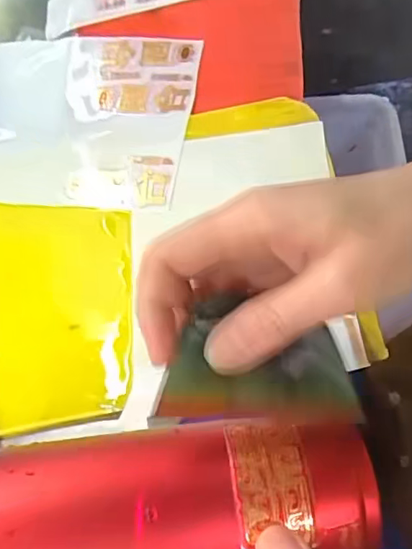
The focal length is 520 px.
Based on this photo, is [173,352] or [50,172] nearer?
[173,352]

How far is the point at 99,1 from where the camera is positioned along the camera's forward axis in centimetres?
55.6

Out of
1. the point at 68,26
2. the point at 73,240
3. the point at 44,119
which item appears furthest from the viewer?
the point at 68,26

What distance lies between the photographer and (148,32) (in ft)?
1.731

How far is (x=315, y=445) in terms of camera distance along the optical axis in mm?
225

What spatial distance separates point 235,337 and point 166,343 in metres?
0.028

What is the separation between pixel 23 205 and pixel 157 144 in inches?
4.72

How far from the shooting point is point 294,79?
46.6cm

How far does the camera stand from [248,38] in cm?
50.9

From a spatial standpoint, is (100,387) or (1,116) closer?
(100,387)

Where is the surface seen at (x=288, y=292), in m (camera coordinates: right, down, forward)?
(0.033, 0.008, 0.203)

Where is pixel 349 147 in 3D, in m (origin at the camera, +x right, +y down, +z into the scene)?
(0.310, -0.267, 1.121)

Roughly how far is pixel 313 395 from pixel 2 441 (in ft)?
0.790

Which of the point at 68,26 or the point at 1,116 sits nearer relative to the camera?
the point at 1,116

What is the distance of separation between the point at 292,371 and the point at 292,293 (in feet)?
0.128

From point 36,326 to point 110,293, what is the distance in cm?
6.0

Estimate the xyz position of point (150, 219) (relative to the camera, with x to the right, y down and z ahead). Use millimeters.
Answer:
(-42, -41, 415)

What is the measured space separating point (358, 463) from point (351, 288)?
0.086 meters

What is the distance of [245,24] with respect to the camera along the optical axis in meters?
0.521

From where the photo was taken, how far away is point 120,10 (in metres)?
0.548

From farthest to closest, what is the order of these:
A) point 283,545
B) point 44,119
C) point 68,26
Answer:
point 68,26 → point 44,119 → point 283,545

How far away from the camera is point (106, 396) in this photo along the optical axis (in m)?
0.359

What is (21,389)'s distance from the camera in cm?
37.6
